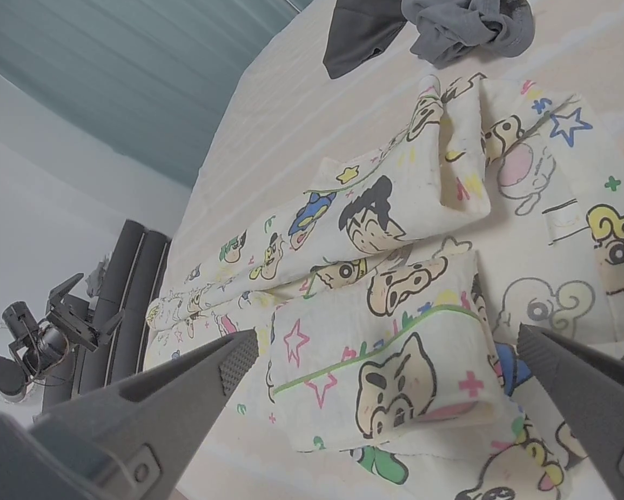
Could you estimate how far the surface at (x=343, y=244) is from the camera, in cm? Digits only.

16.0

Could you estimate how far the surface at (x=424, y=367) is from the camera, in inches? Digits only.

4.1

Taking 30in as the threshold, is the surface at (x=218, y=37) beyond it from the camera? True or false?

true

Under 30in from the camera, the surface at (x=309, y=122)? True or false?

true

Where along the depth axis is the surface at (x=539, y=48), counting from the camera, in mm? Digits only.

119

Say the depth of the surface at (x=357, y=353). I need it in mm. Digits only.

134

